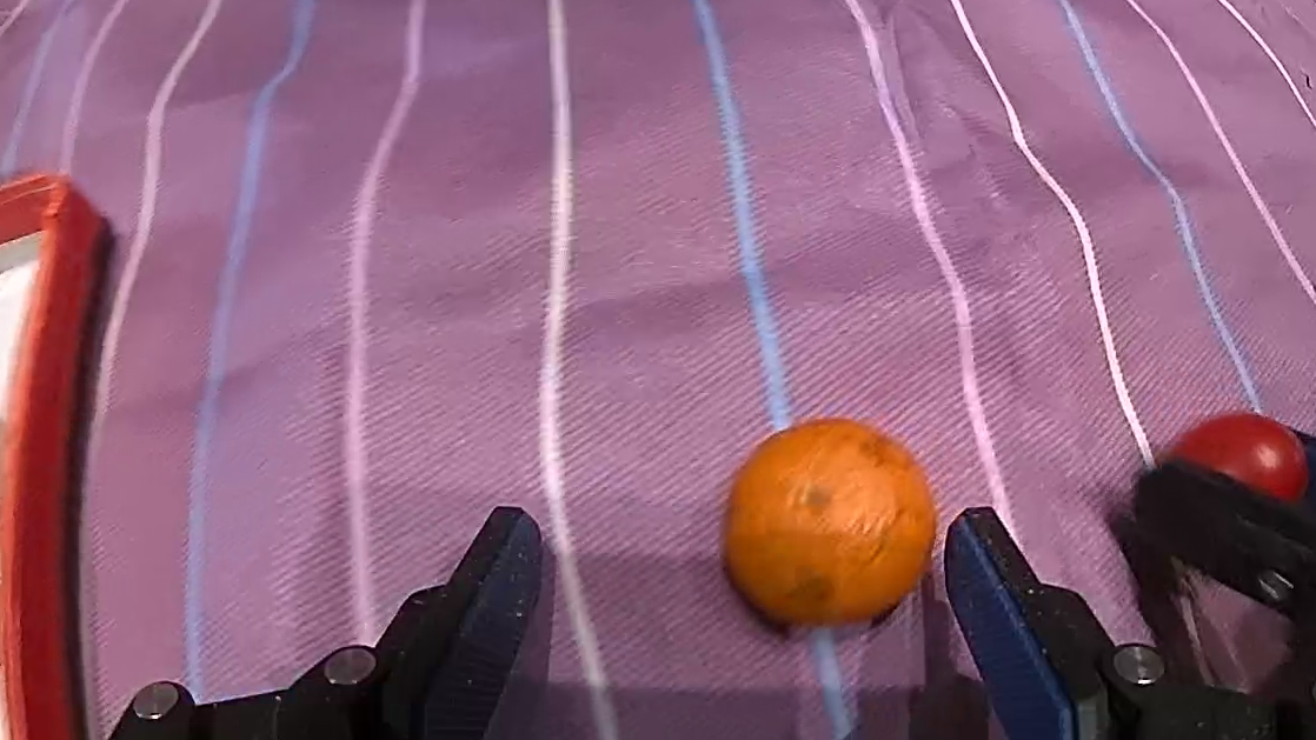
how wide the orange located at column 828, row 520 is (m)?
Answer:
0.036 m.
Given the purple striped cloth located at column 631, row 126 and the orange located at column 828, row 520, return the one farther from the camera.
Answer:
The purple striped cloth.
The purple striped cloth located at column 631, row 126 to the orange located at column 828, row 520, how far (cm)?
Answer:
10.8 cm.
